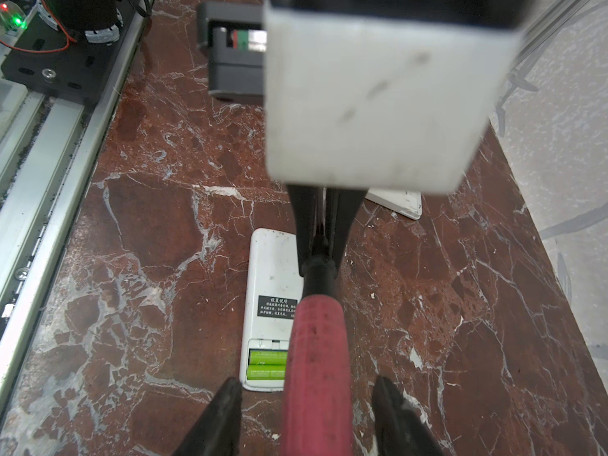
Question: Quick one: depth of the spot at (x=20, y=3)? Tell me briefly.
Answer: The spot at (x=20, y=3) has a depth from the camera of 28.3 centimetres.

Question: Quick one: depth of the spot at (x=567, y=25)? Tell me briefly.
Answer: The spot at (x=567, y=25) has a depth from the camera of 58.5 centimetres.

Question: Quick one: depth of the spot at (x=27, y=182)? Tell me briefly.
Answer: The spot at (x=27, y=182) has a depth from the camera of 22.4 centimetres.

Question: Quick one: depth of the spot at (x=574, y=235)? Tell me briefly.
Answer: The spot at (x=574, y=235) has a depth from the camera of 52.2 centimetres.

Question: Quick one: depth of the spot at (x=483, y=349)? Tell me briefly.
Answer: The spot at (x=483, y=349) has a depth from the camera of 35.6 centimetres.

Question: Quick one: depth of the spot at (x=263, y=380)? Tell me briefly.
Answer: The spot at (x=263, y=380) has a depth from the camera of 22.3 centimetres.

